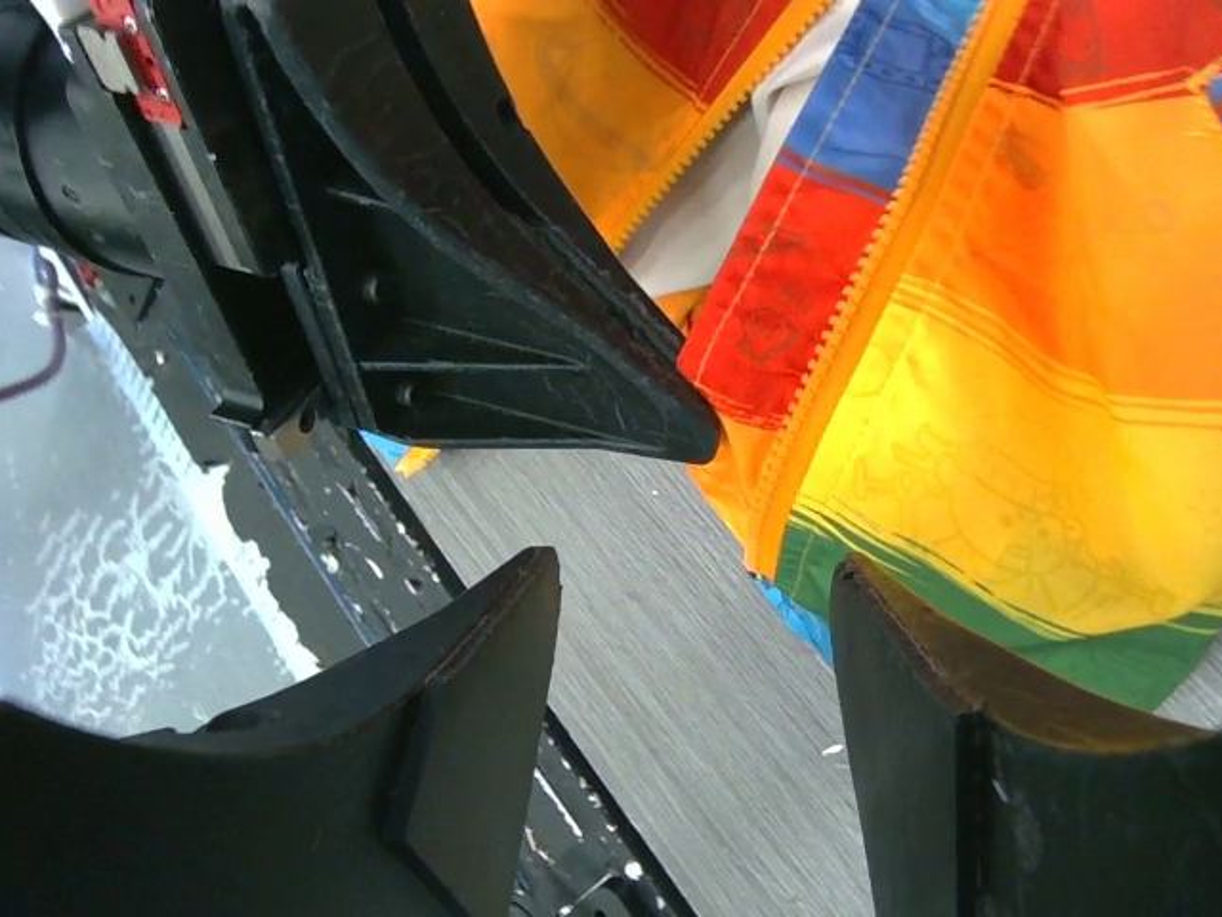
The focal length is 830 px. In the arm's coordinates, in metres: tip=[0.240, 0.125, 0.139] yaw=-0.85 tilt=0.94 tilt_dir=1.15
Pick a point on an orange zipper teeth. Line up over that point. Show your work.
Orange zipper teeth: at (741, 90)
Where the gripper would land: (795, 537)
Error right in the picture ≈ -0.033 m
Error up in the picture ≈ 0.123 m
Picture right, in the arm's axes = (cos(yaw), sin(yaw)) = (cos(-0.85), sin(-0.85)) = (0.660, -0.751)
Picture up, in the arm's axes = (-sin(yaw), cos(yaw)) = (0.751, 0.660)
Move = error right · picture right + error up · picture up = -0.033 · (0.660, -0.751) + 0.123 · (0.751, 0.660) = (0.071, 0.106) m
Goal = tip + move = (0.240, 0.125) + (0.071, 0.106) = (0.311, 0.231) m
Length of the move = √(0.071² + 0.106²) = 0.128 m
Lined up before moving (within 0.02 m)? 0.128 ≥ 0.02, so no
